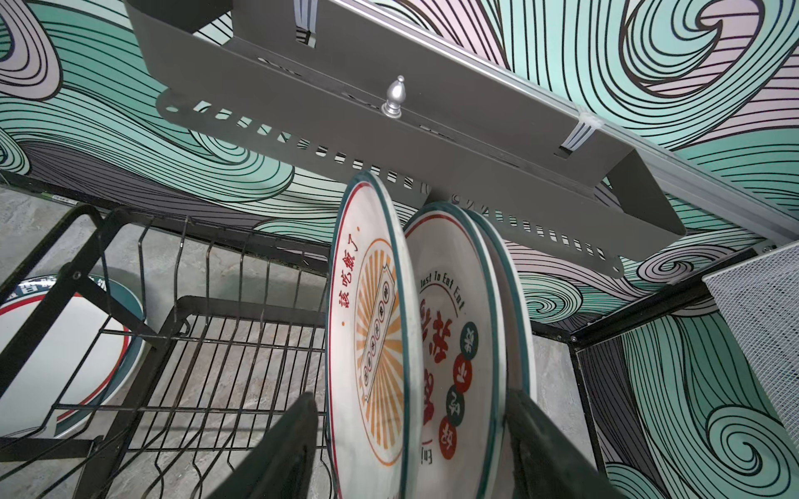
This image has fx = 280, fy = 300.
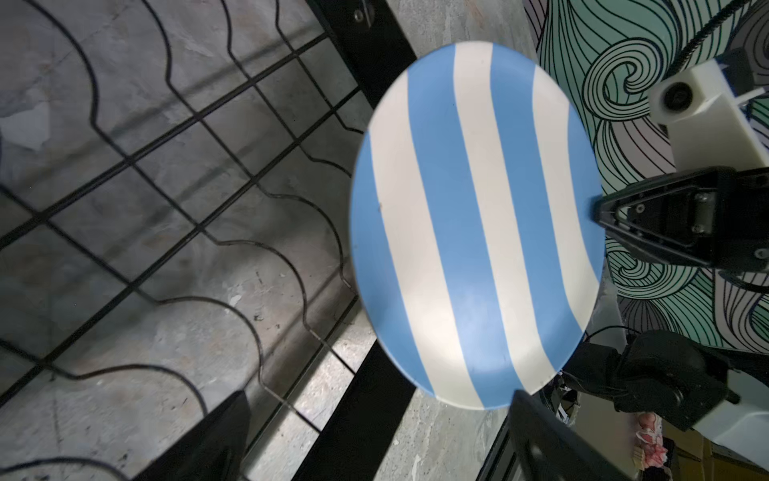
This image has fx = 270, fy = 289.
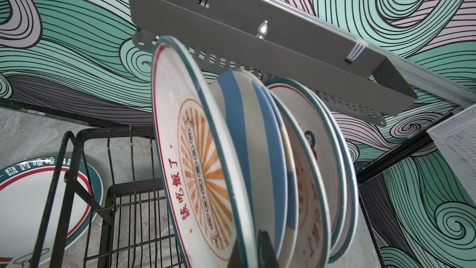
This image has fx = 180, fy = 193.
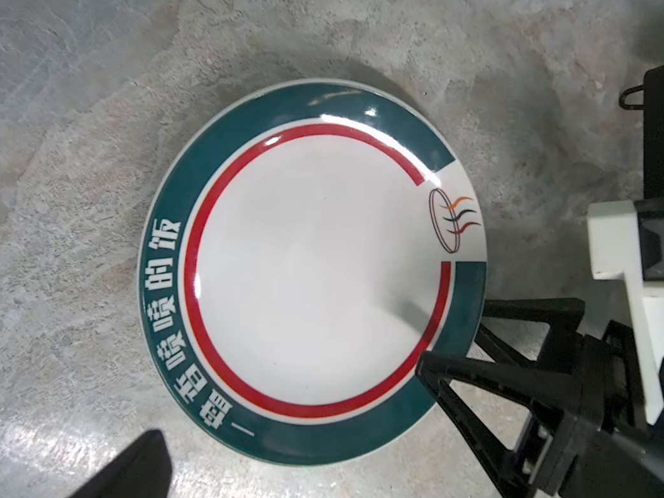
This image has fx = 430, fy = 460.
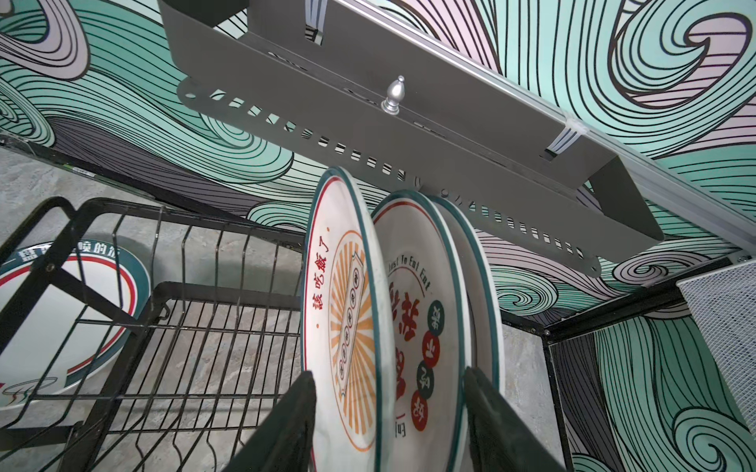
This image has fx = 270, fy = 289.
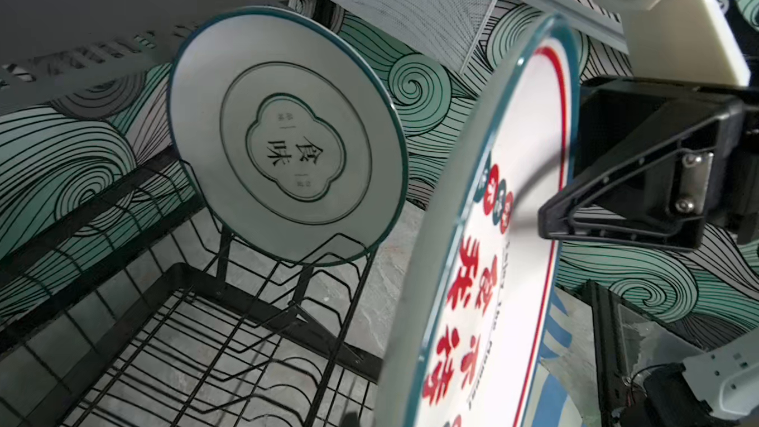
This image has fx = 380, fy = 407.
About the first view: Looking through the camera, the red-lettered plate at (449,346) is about 0.151m away.
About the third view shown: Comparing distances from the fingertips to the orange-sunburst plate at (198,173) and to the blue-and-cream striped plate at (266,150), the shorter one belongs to the blue-and-cream striped plate.
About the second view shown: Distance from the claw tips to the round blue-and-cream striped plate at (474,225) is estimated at 0.101m.
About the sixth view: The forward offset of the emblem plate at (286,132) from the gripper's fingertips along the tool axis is 0.230m.
